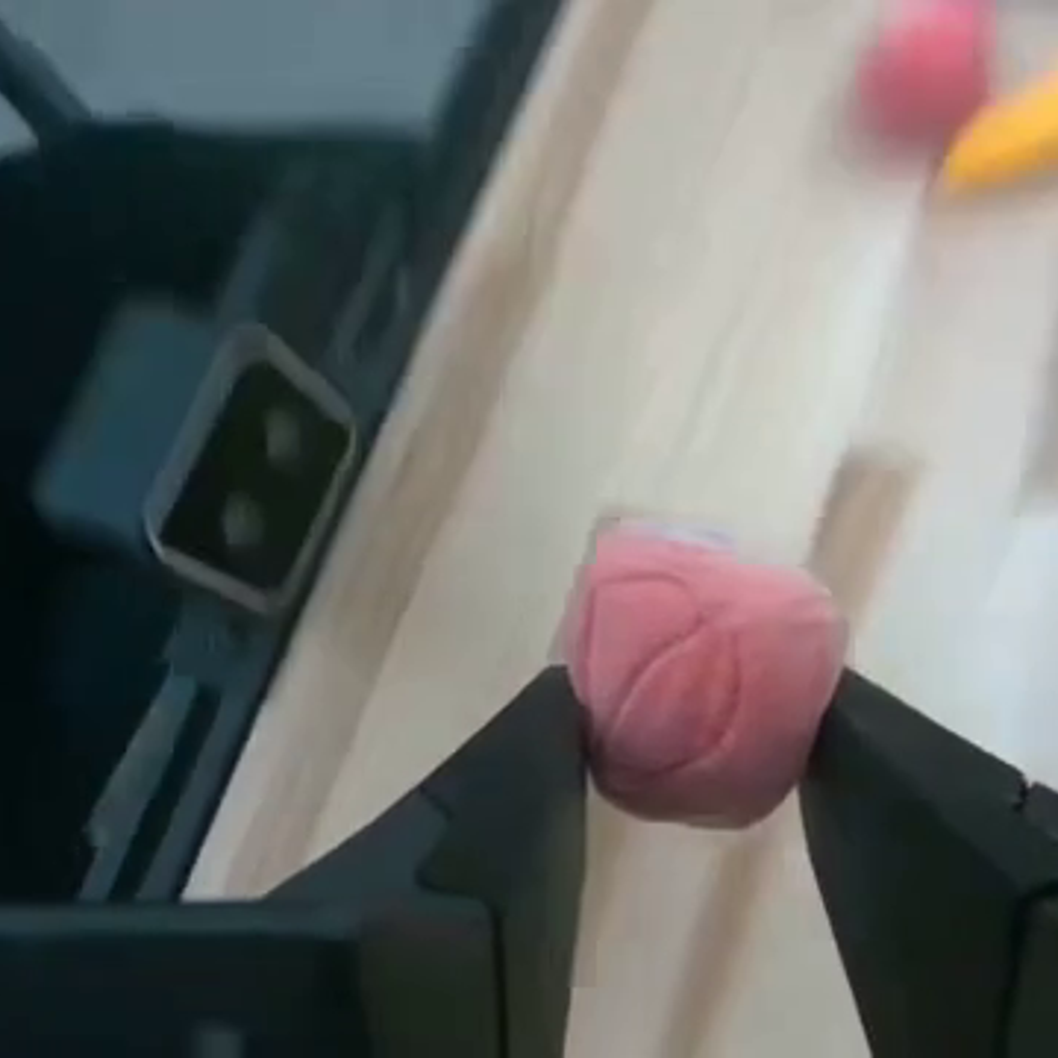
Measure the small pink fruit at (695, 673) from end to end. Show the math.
True size ≈ 2.7 cm
Endpoints: (657, 819), (730, 546)
Size in pixels = √((730 − 657)² + (819 − 546)²) = 283 px
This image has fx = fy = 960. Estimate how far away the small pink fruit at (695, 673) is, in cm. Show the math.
Depth = focal length × true size ÷ size in pixels = 960 × 2.7 ÷ 283 = 9.2 cm
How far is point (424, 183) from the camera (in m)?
0.229
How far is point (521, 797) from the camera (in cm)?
7.2
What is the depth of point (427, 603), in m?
0.199
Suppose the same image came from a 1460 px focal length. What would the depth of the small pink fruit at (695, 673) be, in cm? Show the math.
Depth = focal length × true size ÷ size in pixels = 1460 × 2.7 ÷ 283 = 13.9 cm
